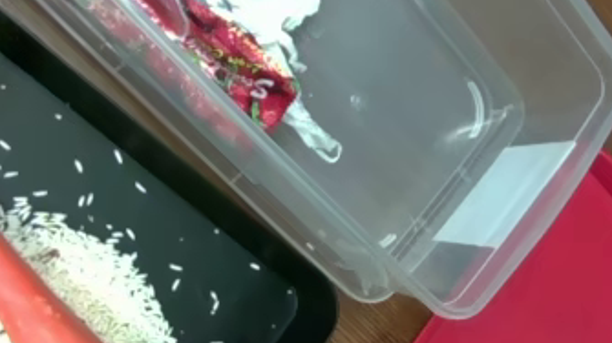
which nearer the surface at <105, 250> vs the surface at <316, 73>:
the surface at <105, 250>
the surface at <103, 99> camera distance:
32.3 cm
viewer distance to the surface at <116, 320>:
31.5 cm
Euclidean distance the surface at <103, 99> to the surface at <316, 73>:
12.1 cm
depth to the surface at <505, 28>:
36.5 cm
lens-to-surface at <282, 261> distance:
34.4 cm
